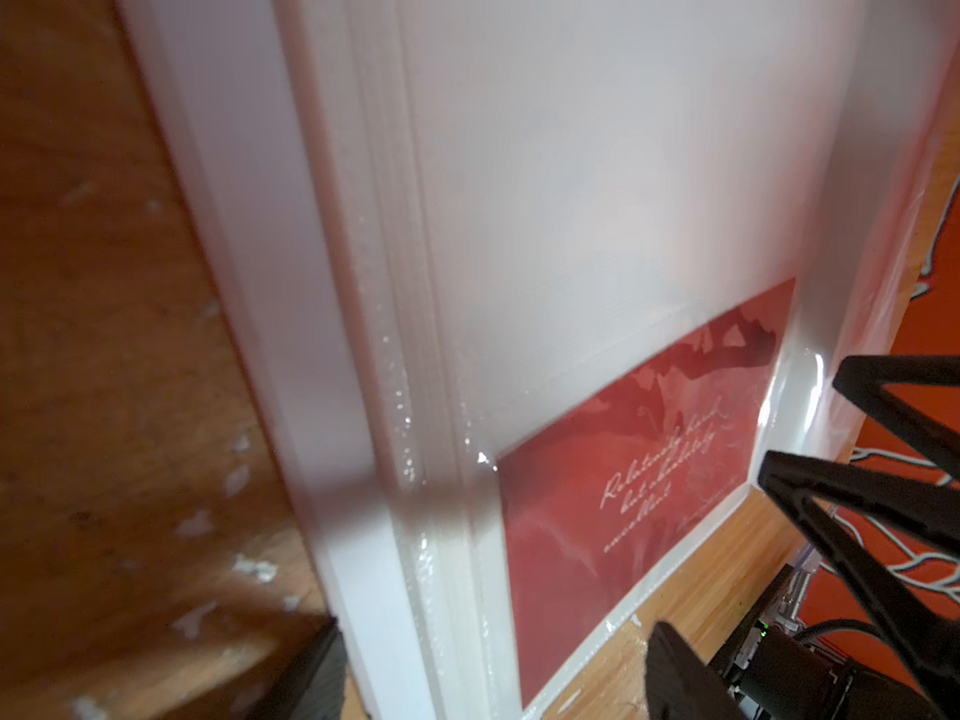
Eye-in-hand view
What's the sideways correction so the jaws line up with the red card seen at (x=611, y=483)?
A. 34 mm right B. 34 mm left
A. 34 mm right
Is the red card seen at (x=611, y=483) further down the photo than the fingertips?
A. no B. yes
A. no
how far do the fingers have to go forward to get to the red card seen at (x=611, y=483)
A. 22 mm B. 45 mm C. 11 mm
B. 45 mm
